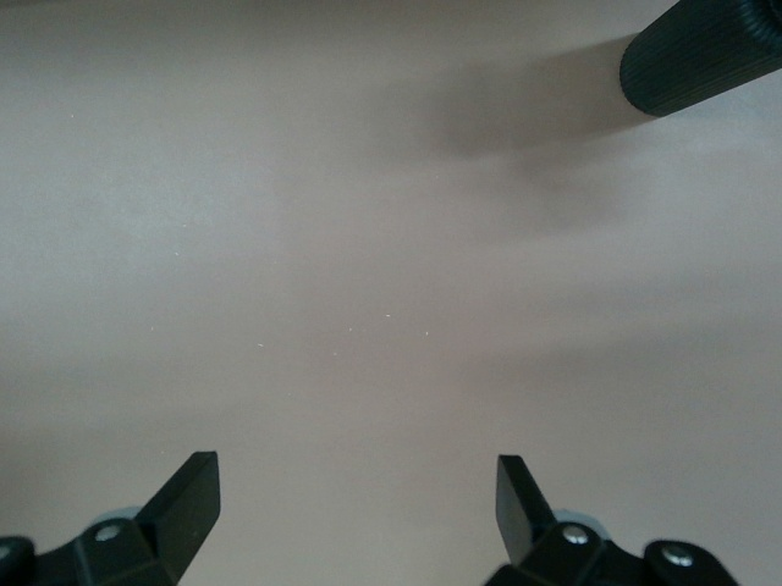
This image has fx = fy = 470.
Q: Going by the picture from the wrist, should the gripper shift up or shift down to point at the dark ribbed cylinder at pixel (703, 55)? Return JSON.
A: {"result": "up"}
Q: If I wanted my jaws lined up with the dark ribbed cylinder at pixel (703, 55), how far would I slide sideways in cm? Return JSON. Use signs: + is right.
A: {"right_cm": 26.9}
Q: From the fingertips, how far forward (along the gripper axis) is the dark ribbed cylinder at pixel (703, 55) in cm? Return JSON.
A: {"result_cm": 25.0}
